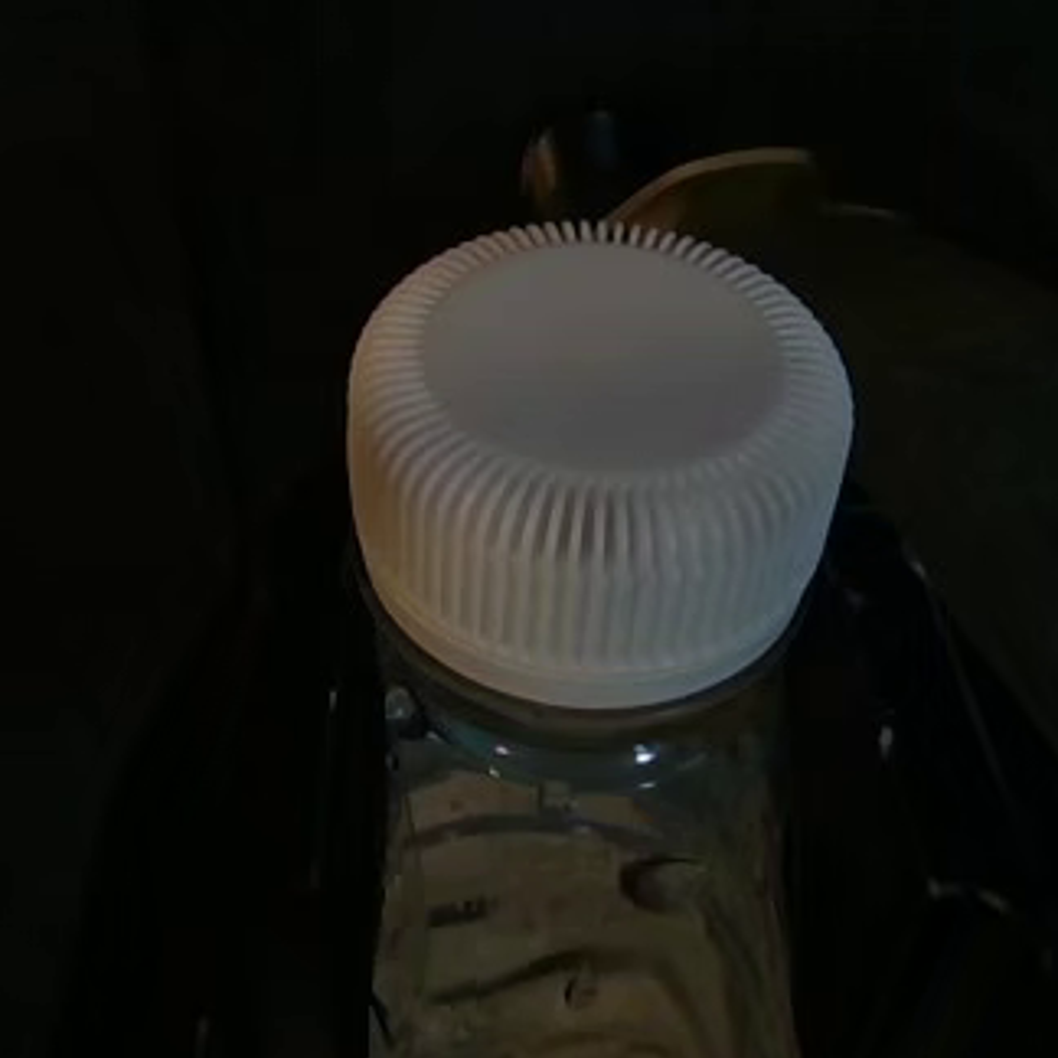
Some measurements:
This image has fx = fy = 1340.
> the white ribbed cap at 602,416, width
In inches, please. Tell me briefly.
The physical width of the white ribbed cap at 602,416 comes out to 1.1 in.
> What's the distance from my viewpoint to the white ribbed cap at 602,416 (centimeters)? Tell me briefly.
Looking through the camera, the white ribbed cap at 602,416 is about 7.3 cm away.
